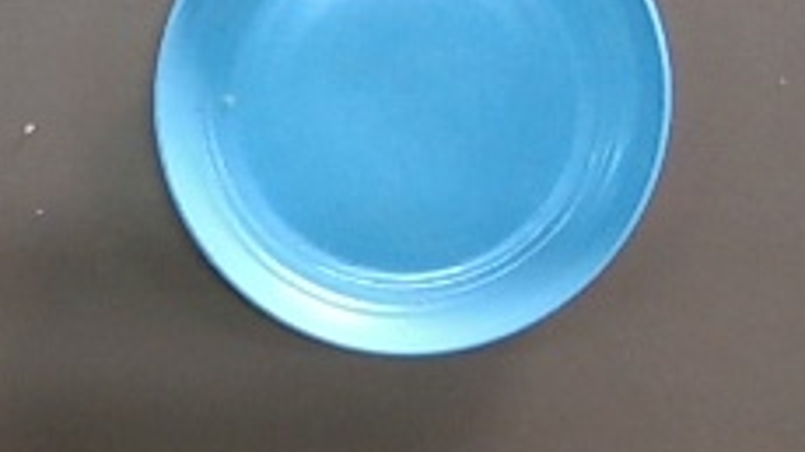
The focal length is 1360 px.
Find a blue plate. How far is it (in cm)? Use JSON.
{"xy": [414, 89], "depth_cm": 53.7}
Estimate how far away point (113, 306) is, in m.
0.553
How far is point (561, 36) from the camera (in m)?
0.531
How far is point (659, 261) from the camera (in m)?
0.556
